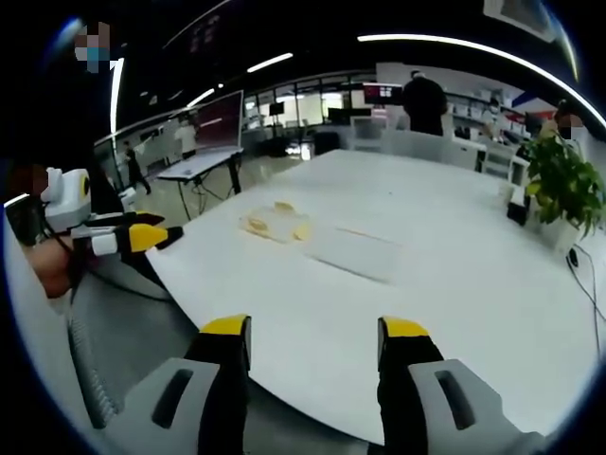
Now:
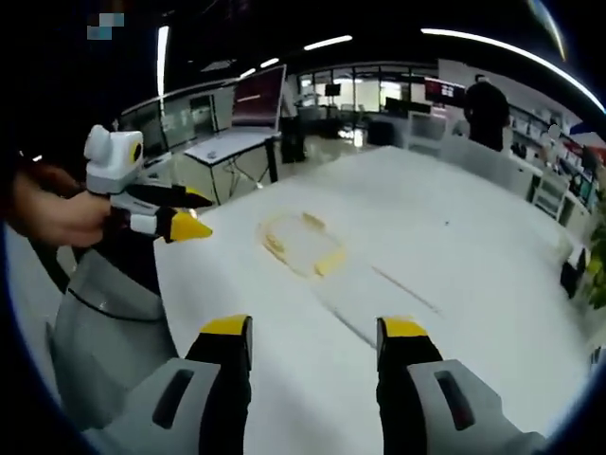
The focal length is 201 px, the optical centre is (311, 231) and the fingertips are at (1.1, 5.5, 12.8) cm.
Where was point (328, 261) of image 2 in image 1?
[303, 229]
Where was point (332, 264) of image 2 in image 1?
[308, 231]
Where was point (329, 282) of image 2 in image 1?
[310, 242]
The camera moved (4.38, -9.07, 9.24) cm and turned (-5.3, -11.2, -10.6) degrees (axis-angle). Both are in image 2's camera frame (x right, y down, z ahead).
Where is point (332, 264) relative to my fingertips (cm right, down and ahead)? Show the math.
Match in image 1: (308, 231)
Lens distortion: small
Corrected for the turn = (308, 231) rotated by (5.3, 11.2, 10.6) degrees = (349, 215)
Parallax in y = 215 - 264 = -49 px
Pixels from centre = 215 - 231 = -16 px
Depth = (focal length * move down - pixels from centre * move ahead) / parallax = (201 * (-9.07) - (-16) * 9.24) / (-49) = (-1823.07 - (-147.84)) / (-49) = -1675.23 / (-49) = 34.2 cm
Right of the camera ≈ 3.7 cm
Down from the camera ≈ 5.8 cm
From the fingertips = (right, down, depth) - fingertips = (3.7, 5.8, 34.2) - (1.1, 5.5, 12.8) = (2.6, 0.3, 21.4) cm
If I closed now, would that point be between the fingertips? no
